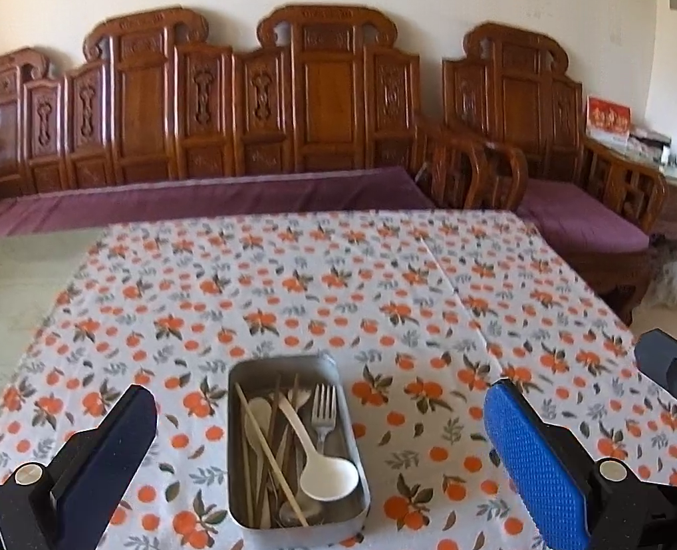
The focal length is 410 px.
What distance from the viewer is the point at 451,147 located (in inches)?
46.07

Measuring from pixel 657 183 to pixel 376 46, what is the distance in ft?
3.842

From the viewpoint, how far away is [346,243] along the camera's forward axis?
80.8cm

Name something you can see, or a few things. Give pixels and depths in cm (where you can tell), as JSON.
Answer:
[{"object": "white spoon", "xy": [326, 475], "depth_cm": 36.5}, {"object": "orange-print cloth", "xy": [389, 298], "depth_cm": 65.7}, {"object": "metal fork", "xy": [324, 412], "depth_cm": 45.2}, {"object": "metal tray", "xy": [243, 511]}]

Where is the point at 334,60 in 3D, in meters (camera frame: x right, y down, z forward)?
(-0.010, -0.798, 1.378)

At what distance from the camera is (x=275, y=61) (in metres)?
1.357

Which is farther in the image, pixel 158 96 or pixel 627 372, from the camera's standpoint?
pixel 158 96

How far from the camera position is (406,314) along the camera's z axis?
0.624m

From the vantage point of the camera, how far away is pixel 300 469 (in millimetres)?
382

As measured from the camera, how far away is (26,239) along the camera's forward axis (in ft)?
2.607

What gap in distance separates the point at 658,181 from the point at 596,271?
17.70 inches

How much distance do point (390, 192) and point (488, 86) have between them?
0.671m

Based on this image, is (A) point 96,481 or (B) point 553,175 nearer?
(A) point 96,481

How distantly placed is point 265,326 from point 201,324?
0.096 meters

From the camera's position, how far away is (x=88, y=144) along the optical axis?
134.3 cm

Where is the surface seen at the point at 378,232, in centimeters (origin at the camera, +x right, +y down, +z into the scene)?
(8.4, -8.9, 85.1)

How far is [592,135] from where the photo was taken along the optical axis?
1.573m

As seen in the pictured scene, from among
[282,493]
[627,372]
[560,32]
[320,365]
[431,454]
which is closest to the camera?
[282,493]
